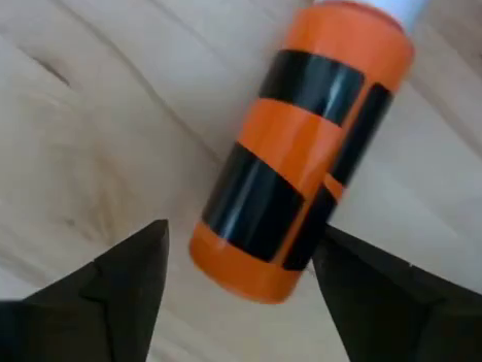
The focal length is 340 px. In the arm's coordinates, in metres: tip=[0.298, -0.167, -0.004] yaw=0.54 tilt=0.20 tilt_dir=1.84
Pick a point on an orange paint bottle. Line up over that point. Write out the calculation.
Orange paint bottle: at (291, 155)
Spot straight below the gripper: (244, 235)
Gap right in the picture ~ 0.007 m
Gap up in the picture ~ 0.030 m
Picture right, in the arm's axes = (cos(yaw), sin(yaw)) = (cos(0.54), sin(0.54)) = (0.858, 0.514)
Picture up, in the arm's axes = (-sin(yaw), cos(yaw)) = (-0.514, 0.858)
Move = gap right * picture right + gap up * picture up = 0.007 * (0.858, 0.514) + 0.030 * (-0.514, 0.858) = (-0.009, 0.029) m
New position = tip + move = (0.298, -0.167) + (-0.009, 0.029) = (0.289, -0.138) m
Length of the move = sqrt((-0.009)**2 + 0.029**2) = 0.030 m
Lined up already (within 0.02 m)? 0.030 >= 0.02, so no
